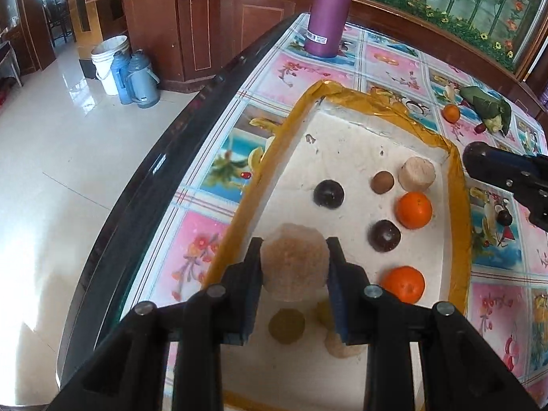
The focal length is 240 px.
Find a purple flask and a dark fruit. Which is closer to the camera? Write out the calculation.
Purple flask: at (322, 34), depth ~ 35.2 cm
Dark fruit: at (328, 195), depth ~ 20.2 cm
Depths: 20.2 < 35.2
Closer to the camera: dark fruit
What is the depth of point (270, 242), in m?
0.104
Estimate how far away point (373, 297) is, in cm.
7.1
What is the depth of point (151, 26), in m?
1.015
